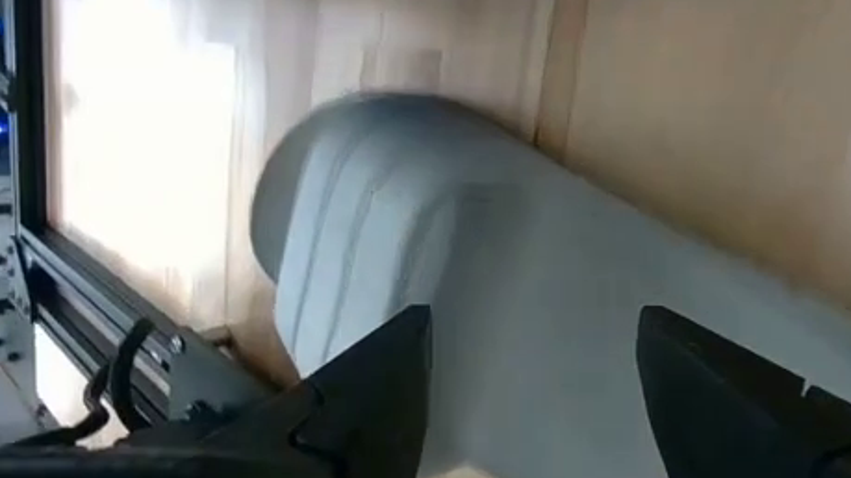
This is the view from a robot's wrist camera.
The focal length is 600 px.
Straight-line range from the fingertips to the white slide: 0.063 meters.
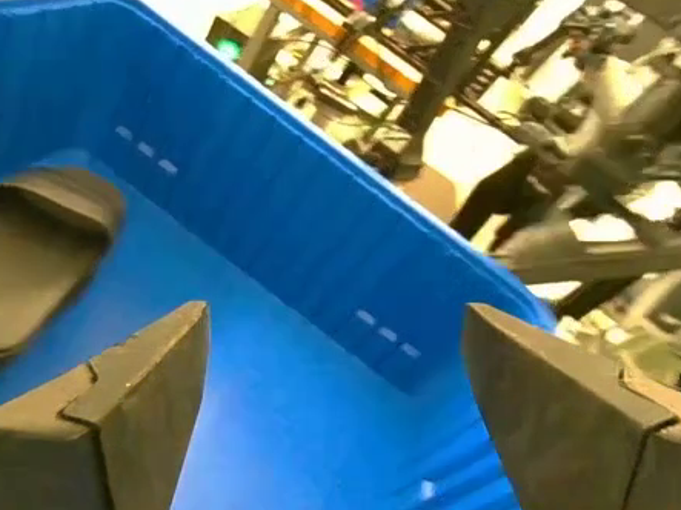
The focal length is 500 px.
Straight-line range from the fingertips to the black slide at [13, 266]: 0.337 meters.
